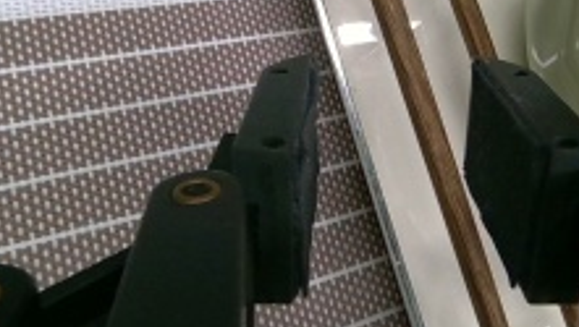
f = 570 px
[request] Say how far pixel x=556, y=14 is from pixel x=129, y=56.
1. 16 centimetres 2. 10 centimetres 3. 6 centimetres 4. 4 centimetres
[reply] 2
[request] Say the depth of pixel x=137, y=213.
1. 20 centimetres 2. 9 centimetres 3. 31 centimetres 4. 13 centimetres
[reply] 4
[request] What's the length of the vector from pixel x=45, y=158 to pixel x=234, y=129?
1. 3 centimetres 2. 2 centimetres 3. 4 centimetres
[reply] 3
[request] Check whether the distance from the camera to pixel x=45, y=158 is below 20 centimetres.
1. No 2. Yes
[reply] 2
